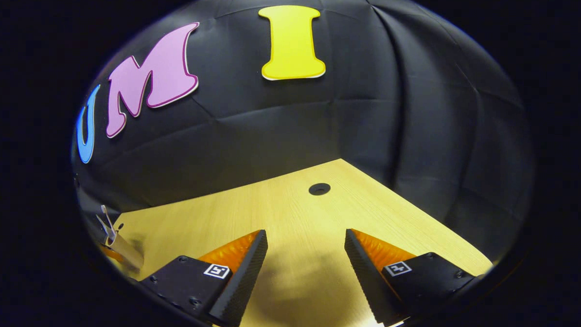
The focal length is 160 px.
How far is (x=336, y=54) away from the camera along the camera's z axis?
318mm

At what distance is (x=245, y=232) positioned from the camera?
0.888 feet

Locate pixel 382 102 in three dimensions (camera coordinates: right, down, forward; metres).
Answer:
(0.289, -0.220, 0.399)

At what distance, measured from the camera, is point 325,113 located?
0.410 meters

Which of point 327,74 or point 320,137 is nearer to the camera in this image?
point 327,74

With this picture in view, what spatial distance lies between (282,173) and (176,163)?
0.329 metres

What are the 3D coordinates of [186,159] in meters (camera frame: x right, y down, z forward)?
(-0.293, -0.014, 0.370)

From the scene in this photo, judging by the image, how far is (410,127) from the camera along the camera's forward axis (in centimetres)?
37.6

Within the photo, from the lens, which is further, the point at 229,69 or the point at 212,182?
the point at 212,182

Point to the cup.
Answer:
[123,251]

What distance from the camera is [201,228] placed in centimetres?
29.1

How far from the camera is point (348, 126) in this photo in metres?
0.443

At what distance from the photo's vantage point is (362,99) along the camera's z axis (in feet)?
1.313

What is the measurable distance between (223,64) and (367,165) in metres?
0.546

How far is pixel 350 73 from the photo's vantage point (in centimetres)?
35.6

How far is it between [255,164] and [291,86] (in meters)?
0.258

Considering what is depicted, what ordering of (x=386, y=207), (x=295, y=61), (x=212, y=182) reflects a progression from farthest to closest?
(x=212, y=182) > (x=295, y=61) > (x=386, y=207)

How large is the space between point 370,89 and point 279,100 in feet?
0.933
